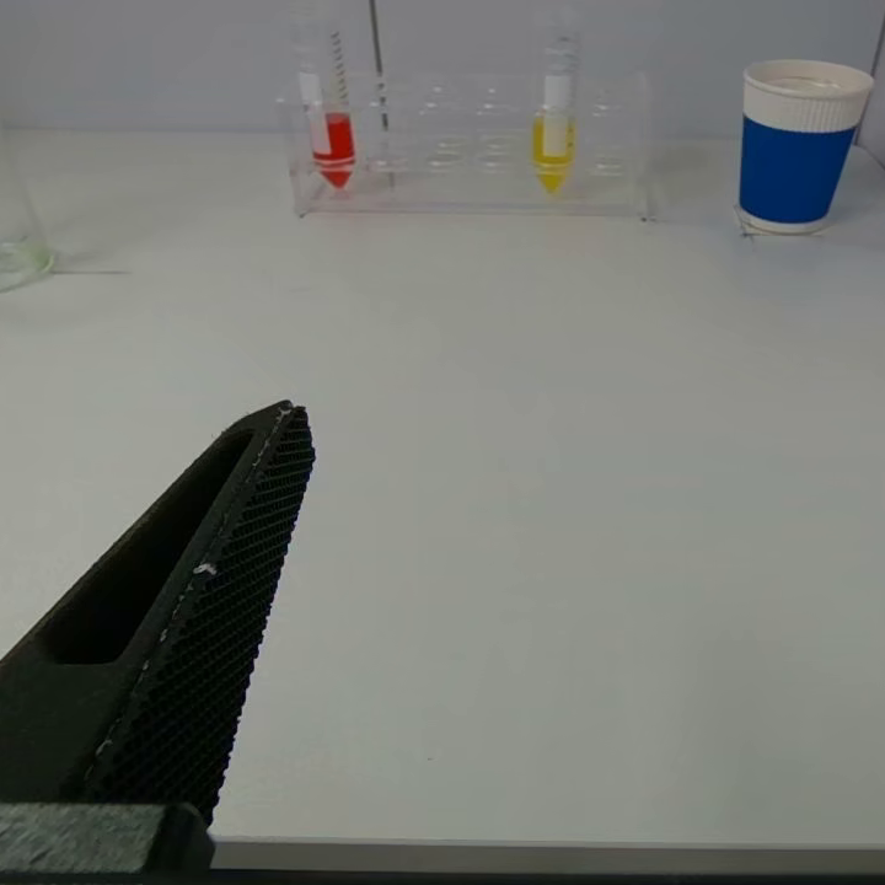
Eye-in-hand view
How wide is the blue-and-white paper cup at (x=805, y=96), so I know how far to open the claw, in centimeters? about 6.3 centimeters
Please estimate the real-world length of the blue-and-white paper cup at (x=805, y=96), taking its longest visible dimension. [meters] about 0.108 meters
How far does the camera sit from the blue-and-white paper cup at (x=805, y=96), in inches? about 18.0 inches
